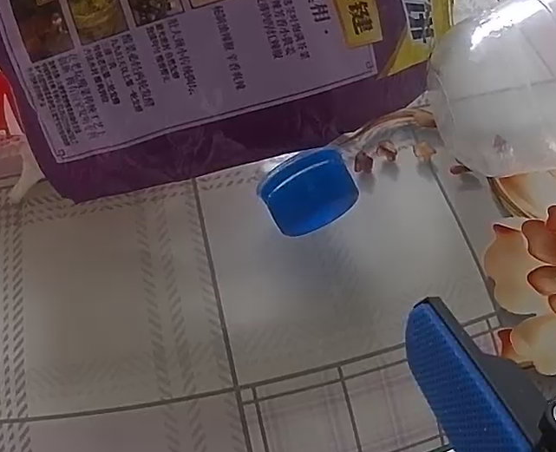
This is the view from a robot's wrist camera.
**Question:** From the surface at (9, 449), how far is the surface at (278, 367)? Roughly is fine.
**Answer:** Roughly 98 mm.

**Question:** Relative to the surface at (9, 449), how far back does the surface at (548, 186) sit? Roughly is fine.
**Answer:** Roughly 60 mm.

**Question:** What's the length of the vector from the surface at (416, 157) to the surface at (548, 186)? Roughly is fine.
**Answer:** Roughly 64 mm.

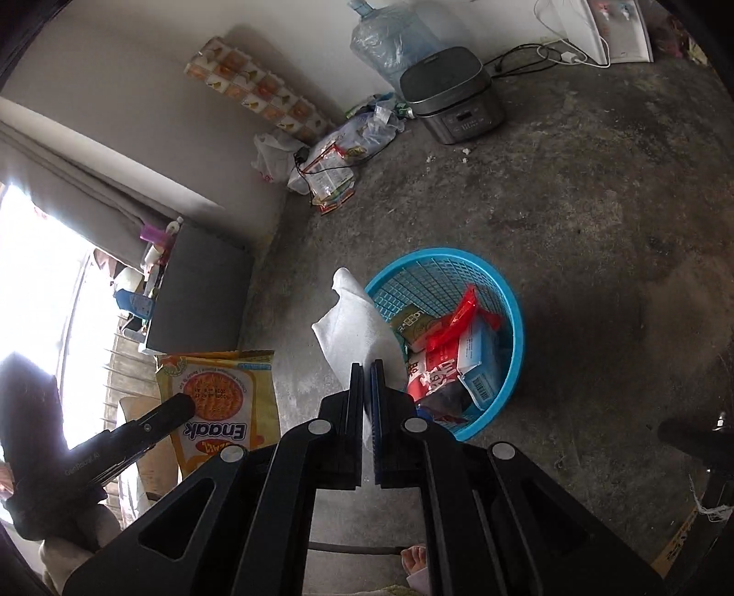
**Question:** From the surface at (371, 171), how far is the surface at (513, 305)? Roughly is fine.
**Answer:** Roughly 761 mm.

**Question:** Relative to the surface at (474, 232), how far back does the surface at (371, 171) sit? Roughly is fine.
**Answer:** Roughly 316 mm.

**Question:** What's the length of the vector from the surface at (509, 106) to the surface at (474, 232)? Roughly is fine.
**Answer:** Roughly 437 mm.

